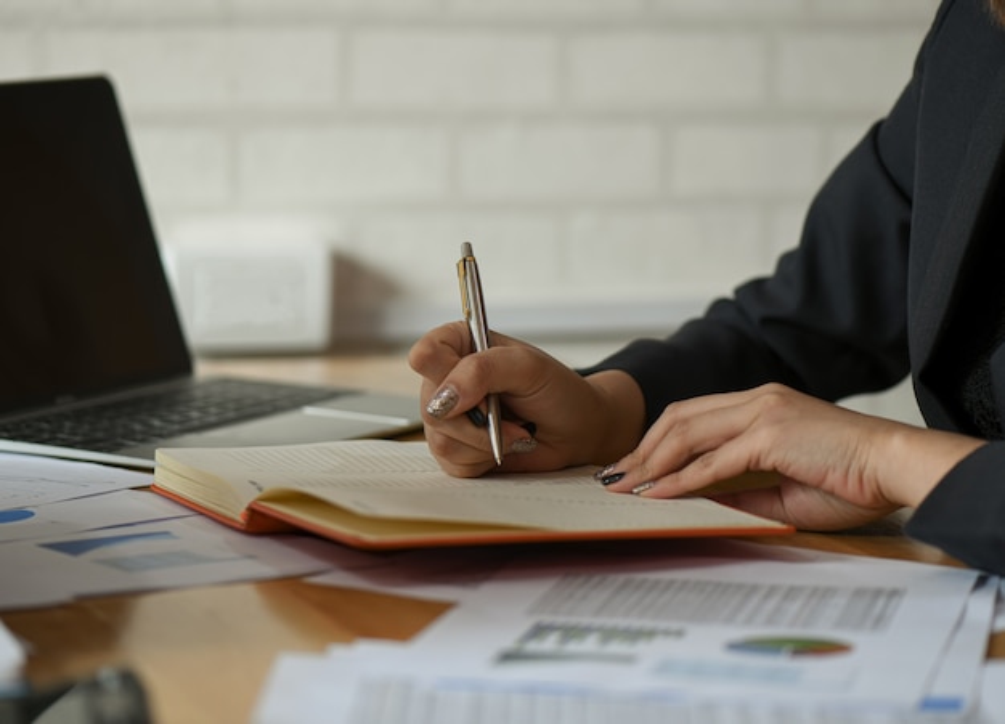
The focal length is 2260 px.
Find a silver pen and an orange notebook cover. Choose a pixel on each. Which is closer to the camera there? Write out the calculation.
Silver pen: at (479, 337), depth ≈ 123.1 cm
Orange notebook cover: at (423, 498), depth ≈ 109.6 cm
Comparison: 109.6 < 123.1
Answer: orange notebook cover
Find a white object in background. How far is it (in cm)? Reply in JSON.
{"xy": [254, 296], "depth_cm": 193.3}
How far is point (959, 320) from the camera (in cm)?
131.2
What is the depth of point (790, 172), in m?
2.073
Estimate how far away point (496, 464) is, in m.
1.212
